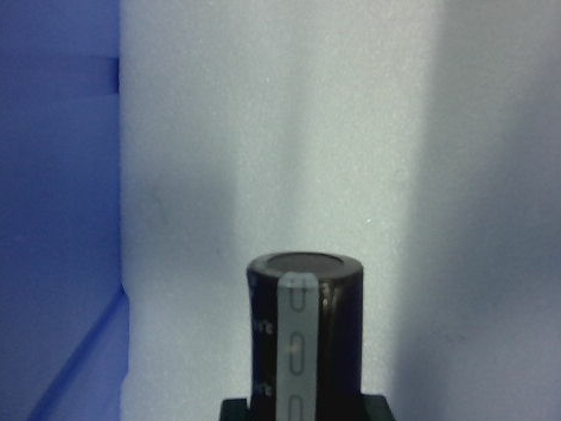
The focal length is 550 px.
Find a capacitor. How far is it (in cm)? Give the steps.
Position in the image: (307, 295)
Endpoints: (253, 364), (361, 364)
Apparent span = 361 − 253 = 108 px
Real span ≈ 2.8 cm
Depth = focal length × real span / apparent span = 550 × 2.8 / 108 = 14.3 cm
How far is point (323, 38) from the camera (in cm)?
20.5
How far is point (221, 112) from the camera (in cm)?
21.1
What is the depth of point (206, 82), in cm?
20.8
